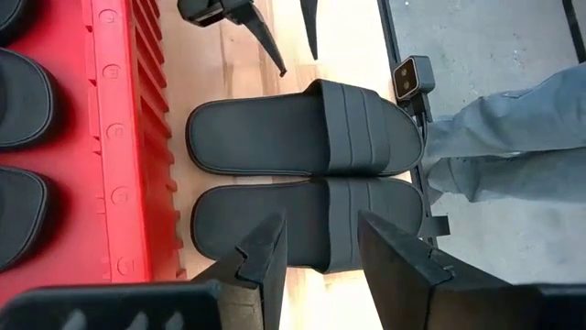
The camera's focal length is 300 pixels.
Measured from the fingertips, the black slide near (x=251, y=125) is 24.9 cm away.
